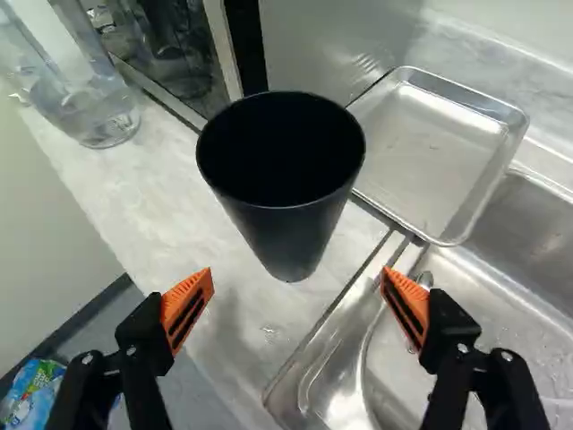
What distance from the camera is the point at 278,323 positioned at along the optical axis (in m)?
0.222

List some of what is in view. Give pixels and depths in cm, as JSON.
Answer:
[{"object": "pitcher", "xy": [94, 112], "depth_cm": 30.2}, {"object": "tray", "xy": [430, 148], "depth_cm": 33.9}, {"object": "black cup", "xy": [292, 229], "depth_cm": 11.0}]

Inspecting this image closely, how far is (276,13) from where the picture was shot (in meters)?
0.158

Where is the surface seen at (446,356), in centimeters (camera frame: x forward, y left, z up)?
(10.1, -7.2, -6.3)

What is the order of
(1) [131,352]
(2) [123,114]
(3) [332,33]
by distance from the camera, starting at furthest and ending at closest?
(2) [123,114] → (3) [332,33] → (1) [131,352]

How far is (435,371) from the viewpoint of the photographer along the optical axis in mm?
113

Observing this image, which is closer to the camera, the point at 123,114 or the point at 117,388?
the point at 117,388

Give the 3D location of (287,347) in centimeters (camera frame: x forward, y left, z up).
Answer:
(21.2, 0.7, -12.3)

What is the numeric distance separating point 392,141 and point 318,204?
0.319m

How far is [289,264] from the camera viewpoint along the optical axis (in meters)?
0.174

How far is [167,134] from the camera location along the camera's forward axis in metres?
0.359

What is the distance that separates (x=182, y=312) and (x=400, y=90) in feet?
1.648

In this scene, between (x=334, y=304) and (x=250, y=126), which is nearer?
(x=250, y=126)

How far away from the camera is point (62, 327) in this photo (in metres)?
0.938

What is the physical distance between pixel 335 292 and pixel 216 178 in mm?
176

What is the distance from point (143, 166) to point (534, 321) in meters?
0.743

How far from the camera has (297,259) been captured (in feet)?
0.532

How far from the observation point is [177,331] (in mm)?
130
